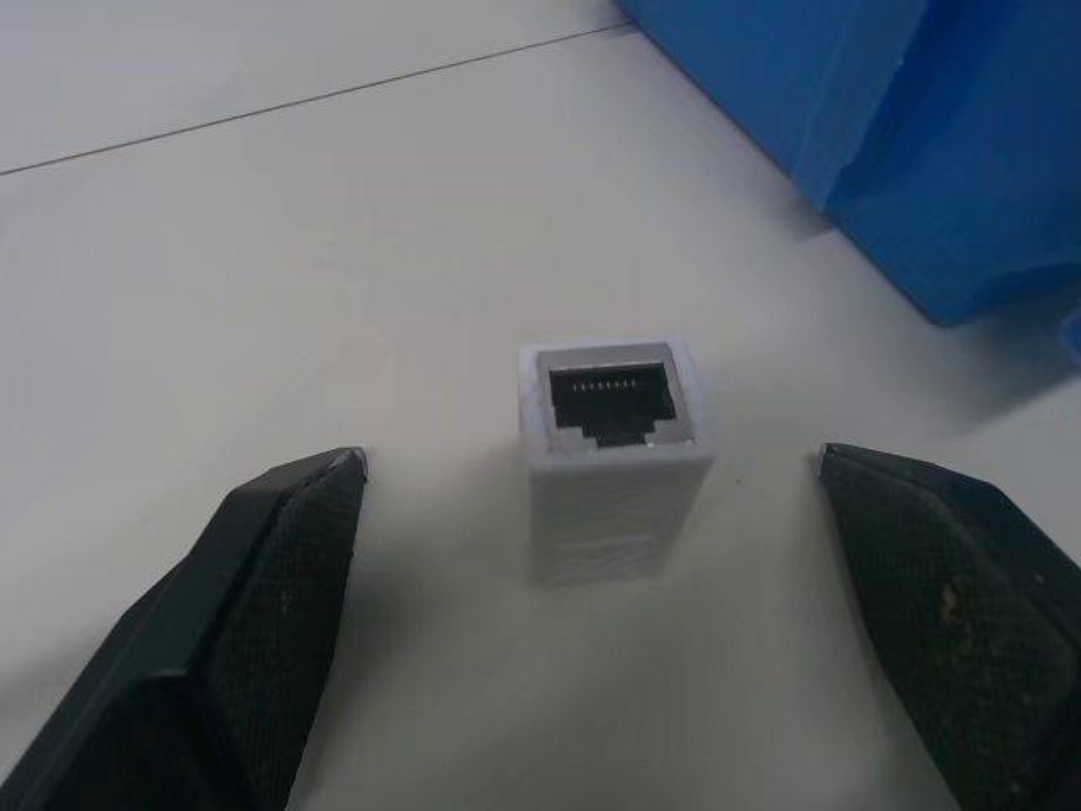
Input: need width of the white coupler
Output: 0.021 m
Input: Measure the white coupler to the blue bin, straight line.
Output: 0.080 m
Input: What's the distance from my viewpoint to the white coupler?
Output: 0.075 m
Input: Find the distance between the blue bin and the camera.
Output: 0.111 m
